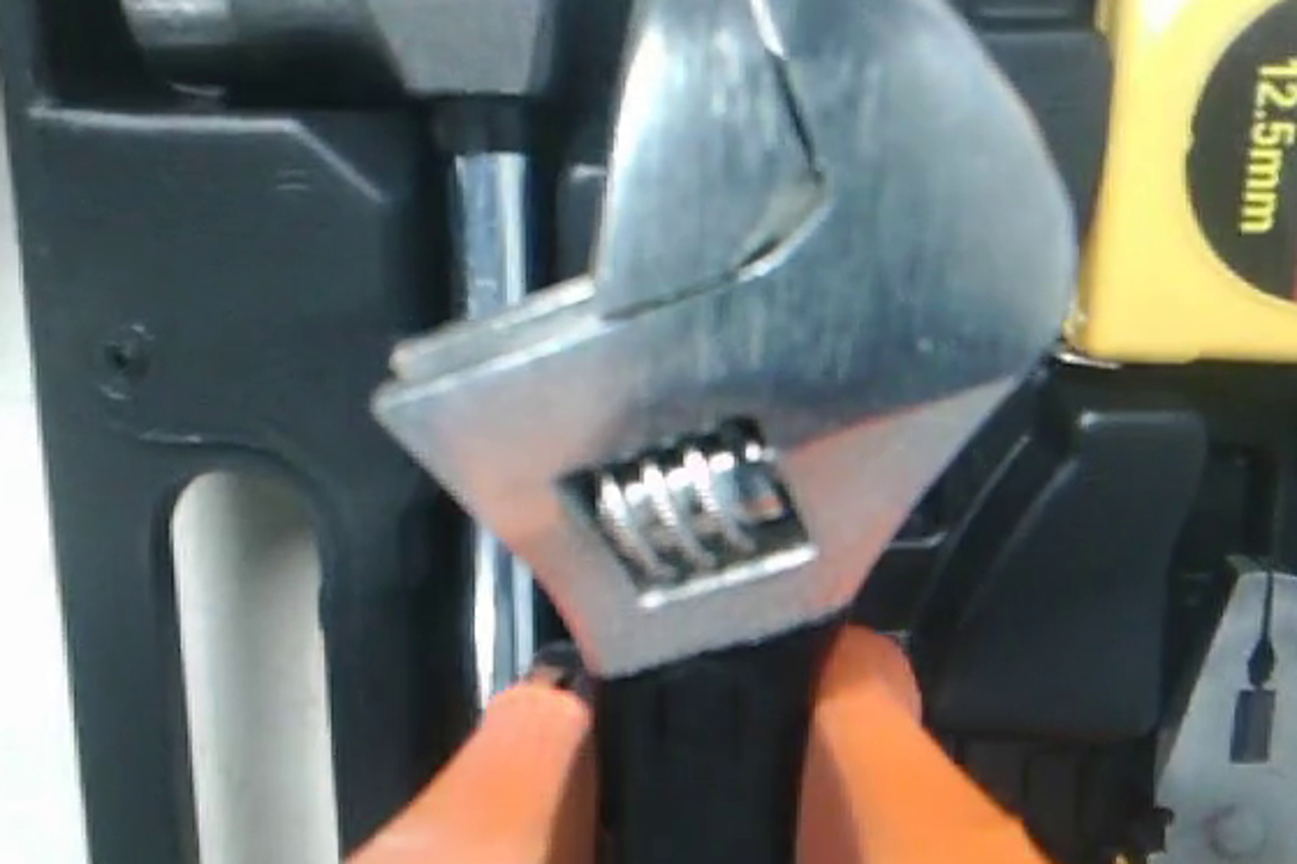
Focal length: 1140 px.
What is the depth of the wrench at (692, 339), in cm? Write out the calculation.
Actual span ≈ 5.4 cm
Edge pixels: (521, 553), (955, 14)
Span in the image = √((955 − 521)² + (553 − 14)²) = 692 px
Depth = focal length × actual span ÷ span in the image = 1140 × 5.4 ÷ 692 = 8.9 cm
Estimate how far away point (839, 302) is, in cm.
8.6
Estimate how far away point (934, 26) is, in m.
0.080
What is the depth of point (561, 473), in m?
0.093
